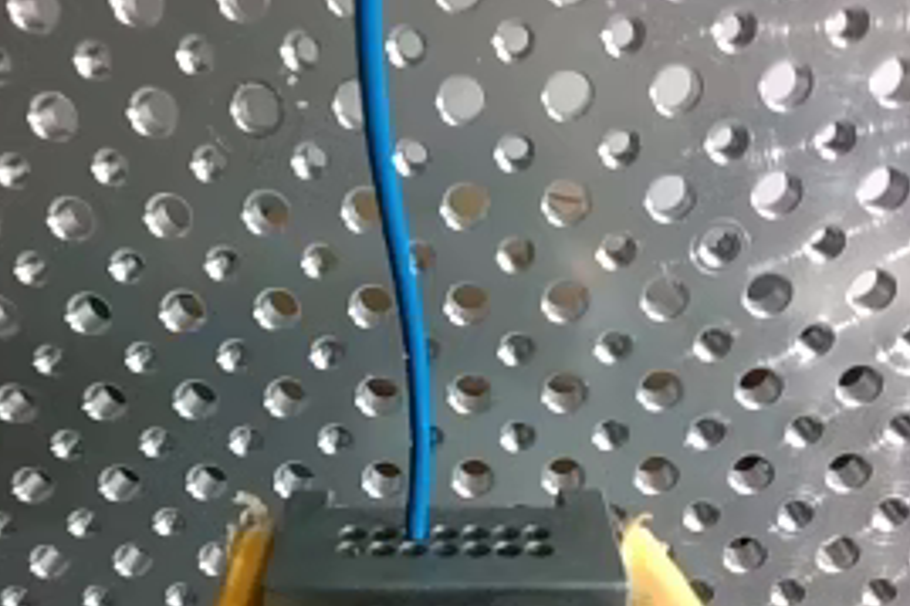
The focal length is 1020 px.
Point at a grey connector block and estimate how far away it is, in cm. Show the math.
Pixel: (488, 597)
Edges: (265, 580), (624, 580)
Size in pixels = 624 − 265 = 359 px
Actual size ≈ 4.3 cm
Depth = focal length × actual size ÷ size in pixels = 1020 × 4.3 ÷ 359 = 12.2 cm
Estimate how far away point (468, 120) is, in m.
0.197
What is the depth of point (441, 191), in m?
0.202
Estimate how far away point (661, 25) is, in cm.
18.8
